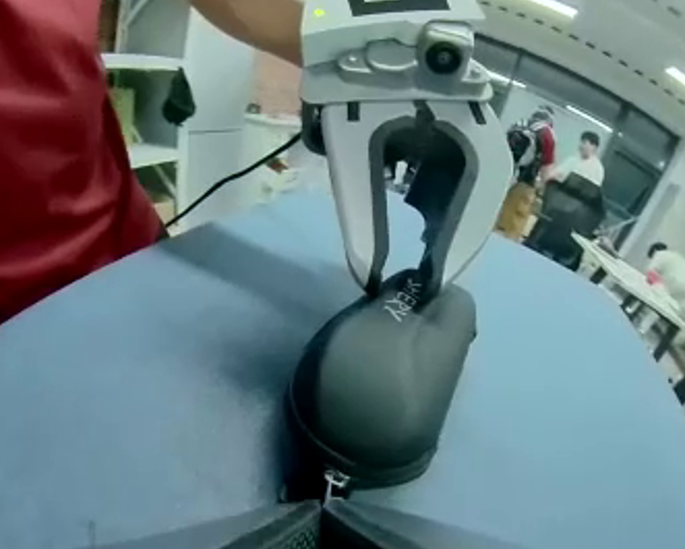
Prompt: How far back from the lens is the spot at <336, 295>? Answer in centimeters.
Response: 27.7

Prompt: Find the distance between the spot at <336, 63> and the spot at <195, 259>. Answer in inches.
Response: 7.8

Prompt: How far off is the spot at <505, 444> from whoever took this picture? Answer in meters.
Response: 0.174

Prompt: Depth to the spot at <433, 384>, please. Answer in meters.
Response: 0.111

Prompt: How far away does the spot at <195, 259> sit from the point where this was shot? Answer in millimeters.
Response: 274

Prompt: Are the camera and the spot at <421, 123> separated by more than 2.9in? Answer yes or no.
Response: Yes.

